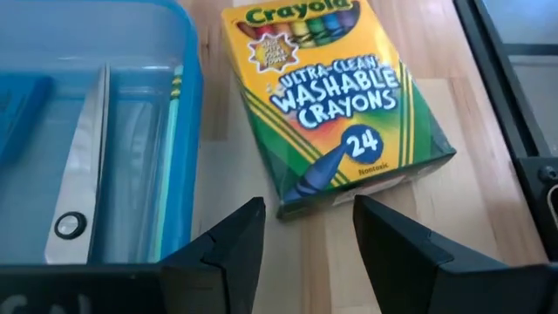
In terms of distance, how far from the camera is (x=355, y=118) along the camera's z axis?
0.356 ft

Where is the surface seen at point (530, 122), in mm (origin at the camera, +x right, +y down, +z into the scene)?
(121, -18, 136)

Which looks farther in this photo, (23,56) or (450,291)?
(23,56)

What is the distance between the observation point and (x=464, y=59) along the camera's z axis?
0.496ft

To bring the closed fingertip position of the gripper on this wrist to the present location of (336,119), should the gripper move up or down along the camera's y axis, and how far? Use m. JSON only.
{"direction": "up", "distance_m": 0.034}

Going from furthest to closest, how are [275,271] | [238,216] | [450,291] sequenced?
[275,271], [238,216], [450,291]

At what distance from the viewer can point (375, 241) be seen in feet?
0.281

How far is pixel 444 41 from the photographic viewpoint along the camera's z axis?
0.512 feet

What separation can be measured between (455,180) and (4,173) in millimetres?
191

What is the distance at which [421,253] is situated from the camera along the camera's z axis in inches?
2.47

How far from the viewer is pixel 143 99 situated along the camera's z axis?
5.07 inches

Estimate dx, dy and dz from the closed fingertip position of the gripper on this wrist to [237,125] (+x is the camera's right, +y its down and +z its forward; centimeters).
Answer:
(-3.0, -3.5, 2.0)

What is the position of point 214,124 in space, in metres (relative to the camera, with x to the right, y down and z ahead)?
(-0.031, -0.016, 0.129)

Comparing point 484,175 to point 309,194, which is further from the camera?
point 484,175

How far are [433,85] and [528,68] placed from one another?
0.179 ft

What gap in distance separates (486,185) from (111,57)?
0.182 metres

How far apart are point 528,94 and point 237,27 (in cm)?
14.8

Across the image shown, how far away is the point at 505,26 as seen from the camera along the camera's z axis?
0.163 meters

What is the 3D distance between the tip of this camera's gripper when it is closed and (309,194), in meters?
0.014

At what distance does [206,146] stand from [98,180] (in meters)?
0.043

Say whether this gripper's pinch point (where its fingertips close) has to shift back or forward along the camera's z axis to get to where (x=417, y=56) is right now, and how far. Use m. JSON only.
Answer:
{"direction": "forward", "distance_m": 0.042}

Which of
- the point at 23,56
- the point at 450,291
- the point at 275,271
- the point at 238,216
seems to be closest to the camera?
the point at 450,291

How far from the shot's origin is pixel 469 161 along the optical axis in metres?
0.129

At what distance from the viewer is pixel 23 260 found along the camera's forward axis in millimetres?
103

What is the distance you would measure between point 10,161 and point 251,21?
0.116m

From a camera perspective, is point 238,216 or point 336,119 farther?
point 336,119

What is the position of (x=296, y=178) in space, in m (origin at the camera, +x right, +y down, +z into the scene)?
(0.005, 0.006, 0.099)
